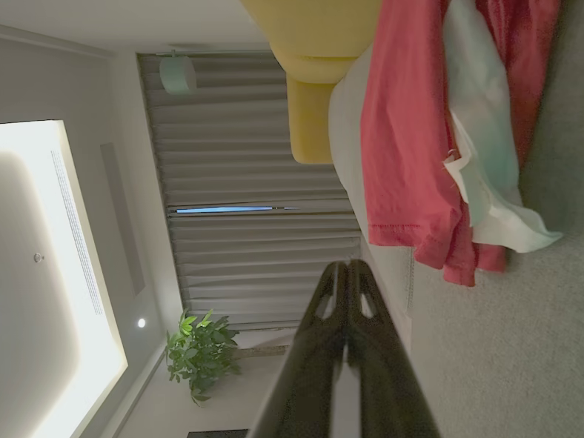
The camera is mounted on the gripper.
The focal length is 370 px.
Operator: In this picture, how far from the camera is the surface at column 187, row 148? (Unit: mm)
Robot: Approximately 3826 millimeters.
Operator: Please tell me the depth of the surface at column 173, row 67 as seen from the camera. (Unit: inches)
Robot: Approximately 121 inches.
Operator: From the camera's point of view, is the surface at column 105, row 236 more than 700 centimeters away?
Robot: No.
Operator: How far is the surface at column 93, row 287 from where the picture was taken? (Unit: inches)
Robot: Approximately 123 inches.
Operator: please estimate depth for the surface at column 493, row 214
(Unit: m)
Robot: Approximately 0.15 meters.
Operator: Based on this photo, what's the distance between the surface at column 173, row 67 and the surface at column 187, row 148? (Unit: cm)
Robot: Approximately 91 centimeters.
